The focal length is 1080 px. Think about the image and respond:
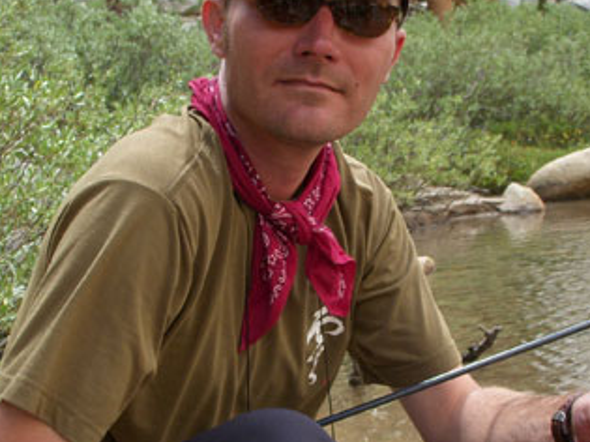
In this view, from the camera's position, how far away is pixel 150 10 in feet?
47.2

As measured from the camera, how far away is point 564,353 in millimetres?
6662

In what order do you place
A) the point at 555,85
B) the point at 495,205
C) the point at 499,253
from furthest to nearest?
the point at 555,85, the point at 495,205, the point at 499,253

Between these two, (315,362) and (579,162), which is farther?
(579,162)

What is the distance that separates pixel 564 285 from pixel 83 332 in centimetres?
737

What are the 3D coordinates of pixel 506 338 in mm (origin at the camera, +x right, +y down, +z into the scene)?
(1393, 770, 7045)

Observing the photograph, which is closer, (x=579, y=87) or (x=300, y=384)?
(x=300, y=384)

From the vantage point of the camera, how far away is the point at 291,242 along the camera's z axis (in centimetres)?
214

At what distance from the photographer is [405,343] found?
253 centimetres

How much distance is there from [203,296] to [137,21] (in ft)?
40.6

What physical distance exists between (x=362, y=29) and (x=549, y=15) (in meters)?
25.5

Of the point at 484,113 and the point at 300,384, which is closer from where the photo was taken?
the point at 300,384

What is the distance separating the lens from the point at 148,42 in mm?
14019

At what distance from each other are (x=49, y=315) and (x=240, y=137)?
0.64 m

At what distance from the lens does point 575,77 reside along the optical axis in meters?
20.1

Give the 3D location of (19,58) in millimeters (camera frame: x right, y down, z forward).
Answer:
(-2131, -1249, 8481)

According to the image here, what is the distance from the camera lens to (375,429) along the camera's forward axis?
5.38 metres

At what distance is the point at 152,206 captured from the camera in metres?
1.85

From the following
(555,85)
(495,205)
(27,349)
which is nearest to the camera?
(27,349)

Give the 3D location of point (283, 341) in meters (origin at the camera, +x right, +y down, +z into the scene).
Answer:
(-0.02, 0.25, 2.19)

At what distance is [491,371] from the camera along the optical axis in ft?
21.1

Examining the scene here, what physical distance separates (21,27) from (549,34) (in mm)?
15713

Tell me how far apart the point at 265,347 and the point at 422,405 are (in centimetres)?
57
